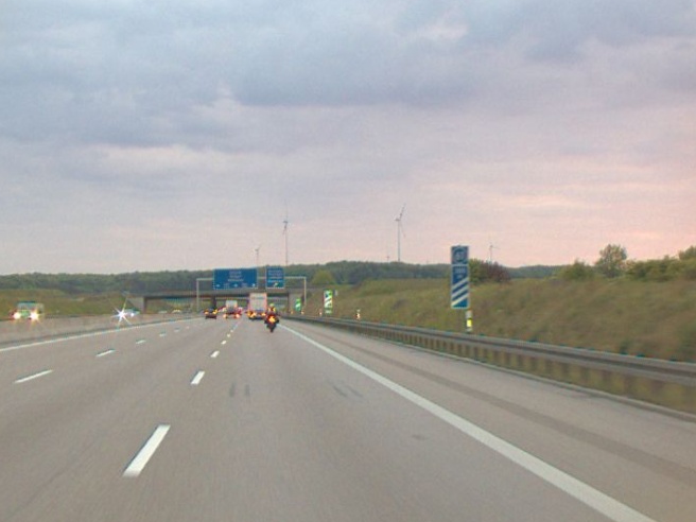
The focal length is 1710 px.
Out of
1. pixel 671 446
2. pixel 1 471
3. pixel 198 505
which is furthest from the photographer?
pixel 671 446

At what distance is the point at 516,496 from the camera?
13.6 meters

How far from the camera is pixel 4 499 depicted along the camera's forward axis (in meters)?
13.2

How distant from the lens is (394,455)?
17163 mm

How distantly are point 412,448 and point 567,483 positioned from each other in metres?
3.65

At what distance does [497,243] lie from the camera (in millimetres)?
62522

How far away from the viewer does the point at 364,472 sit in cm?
1551

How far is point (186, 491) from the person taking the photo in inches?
540

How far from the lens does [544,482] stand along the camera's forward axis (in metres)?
14.8

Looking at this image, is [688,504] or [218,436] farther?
[218,436]

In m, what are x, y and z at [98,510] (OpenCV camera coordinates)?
(-1.81, 1.73, 12.34)

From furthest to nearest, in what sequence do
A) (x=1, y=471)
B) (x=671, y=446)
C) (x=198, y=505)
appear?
(x=671, y=446) > (x=1, y=471) > (x=198, y=505)

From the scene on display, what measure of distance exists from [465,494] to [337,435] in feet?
19.0

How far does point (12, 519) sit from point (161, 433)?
305 inches

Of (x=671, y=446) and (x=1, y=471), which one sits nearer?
(x=1, y=471)

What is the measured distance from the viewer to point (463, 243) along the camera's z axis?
6266 centimetres

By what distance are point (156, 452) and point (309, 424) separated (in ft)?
14.0

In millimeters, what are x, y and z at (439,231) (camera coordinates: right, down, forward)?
(3330, -1002, 62758)

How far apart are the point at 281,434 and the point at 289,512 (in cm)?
751

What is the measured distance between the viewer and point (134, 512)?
487 inches

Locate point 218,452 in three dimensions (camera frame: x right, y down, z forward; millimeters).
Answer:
(-1335, 1874, 17500)

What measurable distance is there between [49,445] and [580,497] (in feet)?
21.9

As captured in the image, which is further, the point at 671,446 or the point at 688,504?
the point at 671,446
